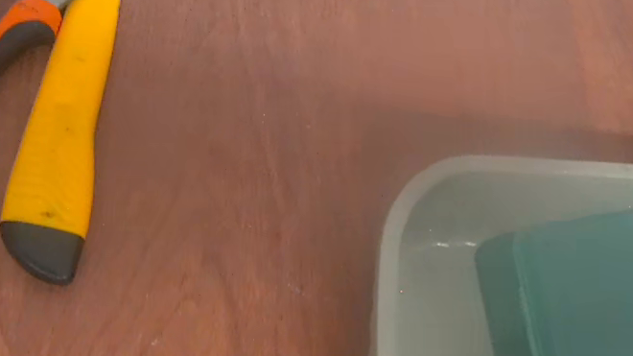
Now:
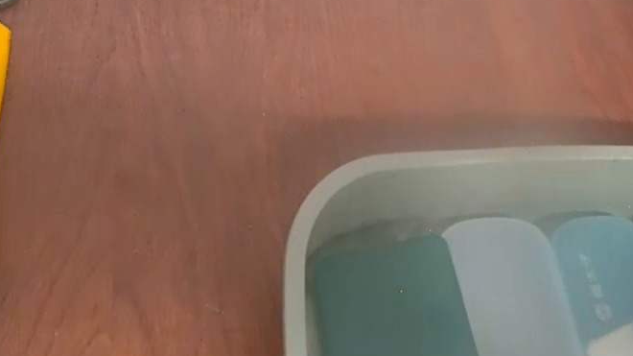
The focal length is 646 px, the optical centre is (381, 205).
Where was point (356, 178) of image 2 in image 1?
[449, 177]
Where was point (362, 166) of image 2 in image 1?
[456, 165]
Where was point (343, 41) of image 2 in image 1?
[431, 40]
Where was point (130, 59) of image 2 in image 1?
[229, 37]
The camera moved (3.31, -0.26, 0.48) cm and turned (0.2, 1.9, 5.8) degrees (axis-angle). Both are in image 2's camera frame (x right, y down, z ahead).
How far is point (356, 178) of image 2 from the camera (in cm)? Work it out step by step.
Same point in image 1: (449, 177)
Lens distortion: small
With the camera's turn undone = (449, 177) rotated by (-0.2, -1.9, -5.8) degrees = (424, 174)
Disparity in x = 424 - 356 = 68 px
Pixels from centre = 424 - 381 = 43 px
Depth = (focal length * move right - pixels from centre * move ahead) / disparity = (646 * 3.31 - 43 * 0.48) / 68 = (2138.26 - 20.64) / 68 = 2117.62 / 68 = 31.1 cm
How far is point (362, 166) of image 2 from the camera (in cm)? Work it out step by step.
Same point in image 1: (456, 165)
Lens distortion: small
With the camera's turn undone = (456, 165) rotated by (-0.2, -1.9, -5.8) degrees = (430, 161)
Disparity in x = 430 - 362 = 68 px
Pixels from centre = 430 - 381 = 49 px
Depth = (focal length * move right - pixels from centre * move ahead) / disparity = (646 * 3.31 - 49 * 0.48) / 68 = (2138.26 - 23.52) / 68 = 2114.74 / 68 = 31.1 cm
